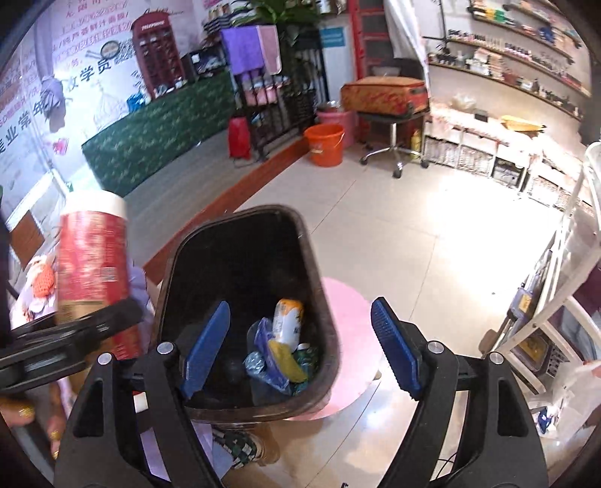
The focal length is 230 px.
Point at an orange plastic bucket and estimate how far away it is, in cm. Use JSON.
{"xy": [325, 144], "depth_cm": 146.1}
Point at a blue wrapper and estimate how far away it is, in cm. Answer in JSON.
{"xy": [267, 338], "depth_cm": 43.7}
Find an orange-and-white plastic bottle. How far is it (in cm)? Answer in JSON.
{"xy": [287, 319], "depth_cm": 41.0}
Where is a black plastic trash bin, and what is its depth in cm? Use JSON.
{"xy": [244, 232], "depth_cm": 37.3}
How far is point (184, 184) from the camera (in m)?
1.566
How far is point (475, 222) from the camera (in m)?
0.996
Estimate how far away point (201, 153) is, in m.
1.986
